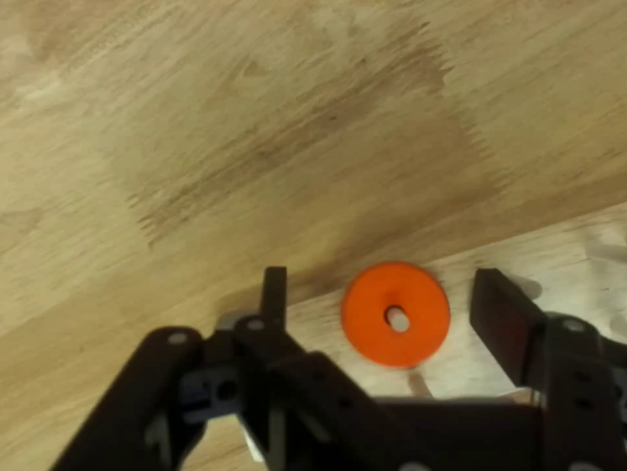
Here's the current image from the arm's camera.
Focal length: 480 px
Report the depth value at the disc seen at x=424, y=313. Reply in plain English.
Around 18.0 centimetres.

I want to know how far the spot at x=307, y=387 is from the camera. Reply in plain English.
The camera is 9.0 centimetres from the spot at x=307, y=387.

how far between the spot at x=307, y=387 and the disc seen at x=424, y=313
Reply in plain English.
Roughly 10.0 centimetres.

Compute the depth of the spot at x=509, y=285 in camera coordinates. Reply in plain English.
Roughly 14.8 centimetres.

